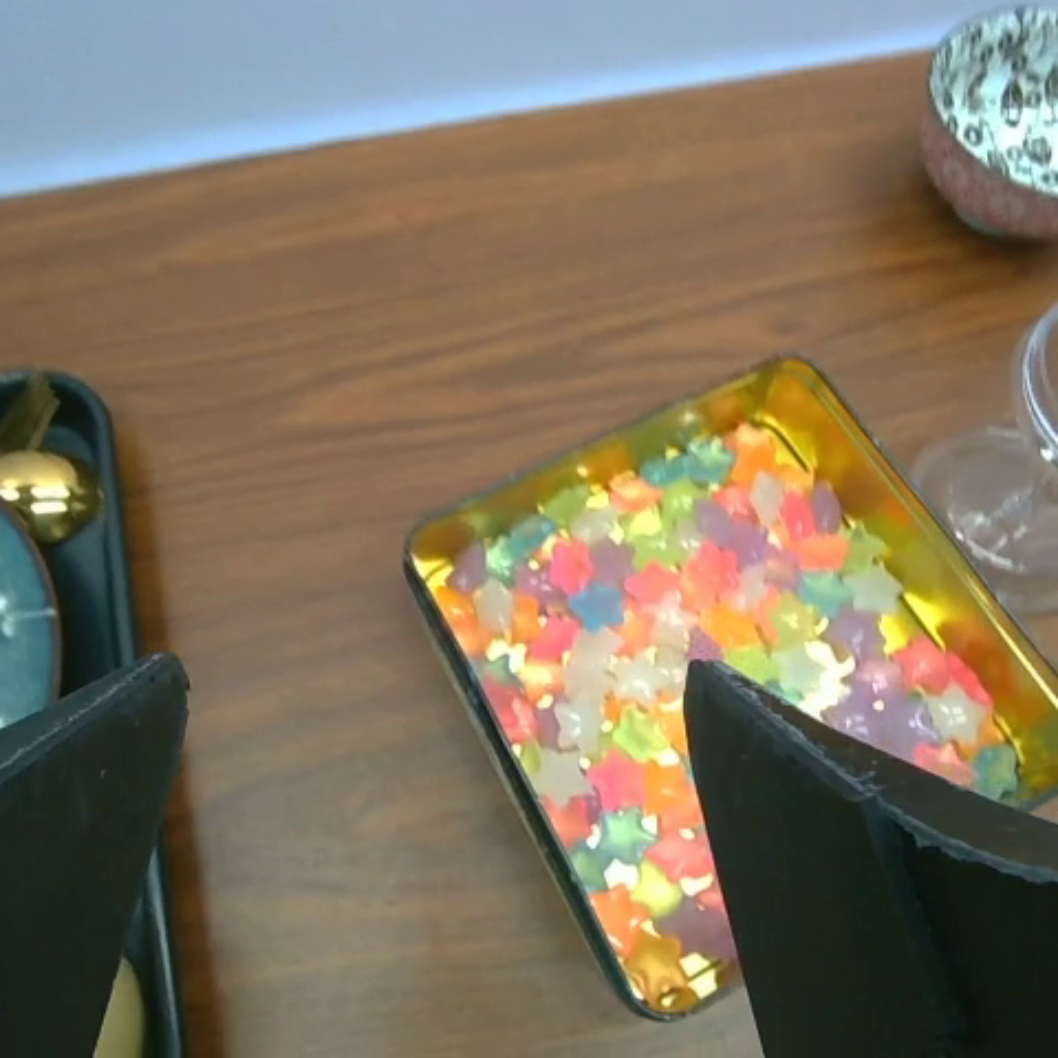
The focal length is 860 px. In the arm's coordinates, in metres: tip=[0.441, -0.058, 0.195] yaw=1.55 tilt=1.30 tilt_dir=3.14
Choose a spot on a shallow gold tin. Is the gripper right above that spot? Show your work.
Shallow gold tin: at (787, 397)
Where the gripper would land: (480, 823)
Gap right in the picture ~ 0.122 m
Gap up in the picture ~ 0.154 m
Picture right, in the arm's axes = (cos(yaw), sin(yaw)) = (cos(1.55), sin(1.55)) = (0.021, 1.000)
Picture up, in the arm's axes = (-sin(yaw), cos(yaw)) = (-1.000, 0.021)
Move = gap right * picture right + gap up * picture up = 0.122 * (0.021, 1.000) + 0.154 * (-1.000, 0.021) = (-0.151, 0.125) m
New position = tip + move = (0.441, -0.058) + (-0.151, 0.125) = (0.290, 0.067) m
Distance to move = sqrt((-0.151)**2 + 0.125**2) = 0.196 m
Lined up (within 0.02 m)? 0.196 >= 0.02, so no
